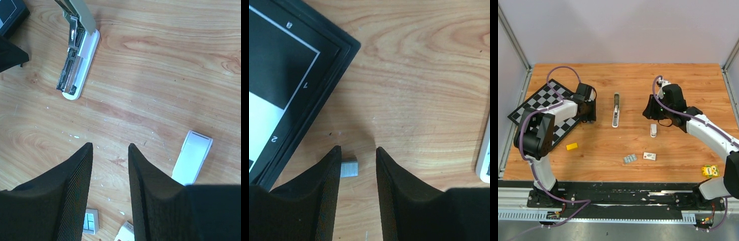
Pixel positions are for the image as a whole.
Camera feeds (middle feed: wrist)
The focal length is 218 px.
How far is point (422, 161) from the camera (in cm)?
16.8
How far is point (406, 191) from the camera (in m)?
0.07
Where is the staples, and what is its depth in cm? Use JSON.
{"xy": [349, 168], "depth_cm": 15.4}
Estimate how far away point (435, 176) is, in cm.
17.6
